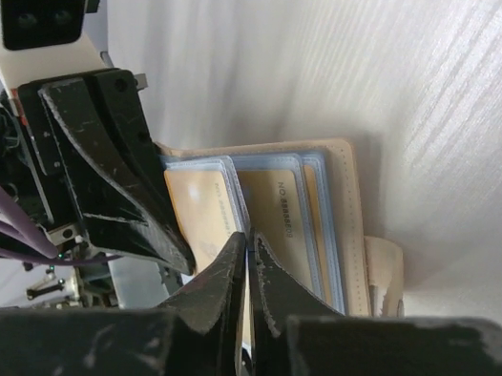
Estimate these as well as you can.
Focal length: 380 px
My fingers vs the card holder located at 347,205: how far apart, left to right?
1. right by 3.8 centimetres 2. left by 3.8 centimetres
1
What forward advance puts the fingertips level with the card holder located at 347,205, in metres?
0.006 metres
